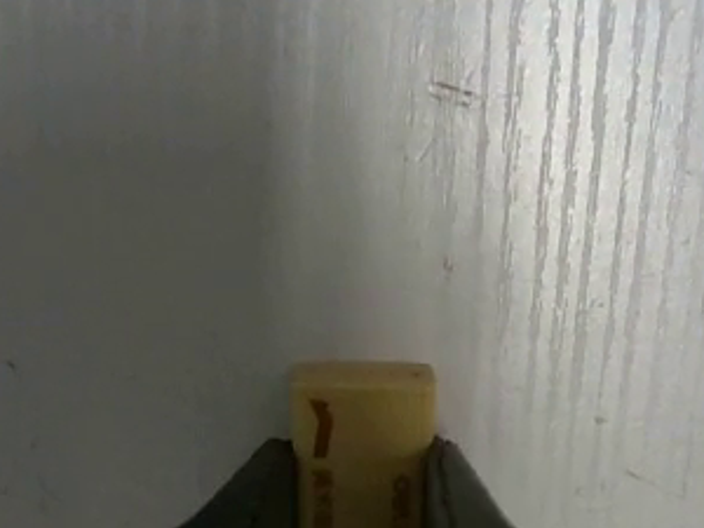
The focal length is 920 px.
quick q: the spot at pixel <301, 315> under 8.9 cm from the cam? Write 1 for yes and 0 for no.
=> 0
What is the distance between the camera and the spot at pixel <104, 400>?
=> 14.6 cm
How long would a straight line from the spot at pixel <104, 400> to the spot at pixel <238, 325> be?
=> 2.5 cm
Work out how far the spot at pixel <585, 59> is from the camera's viewpoint.
=> 13.7 cm
Are the camera and the spot at pixel <170, 486> separated by more than 6 cm? Write 1 for yes and 0 for no.
=> 1
What's the distance from my viewpoint to the spot at pixel <320, 409>?
=> 13.5 cm
What distance separates the spot at pixel <301, 315> from the spot at pixel <608, 449>?
=> 5.5 cm
Find the depth of the spot at pixel <608, 449>.
=> 14.8 cm
